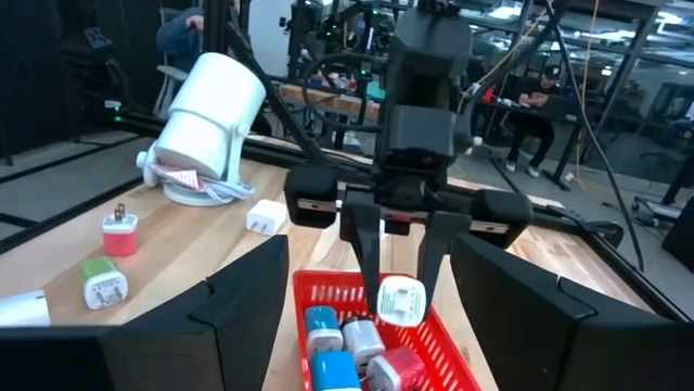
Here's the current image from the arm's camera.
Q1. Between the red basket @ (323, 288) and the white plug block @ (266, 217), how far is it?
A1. 16.2 cm

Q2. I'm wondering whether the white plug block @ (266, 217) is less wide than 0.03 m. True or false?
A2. false

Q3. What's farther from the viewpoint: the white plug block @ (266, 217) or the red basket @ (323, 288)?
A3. the white plug block

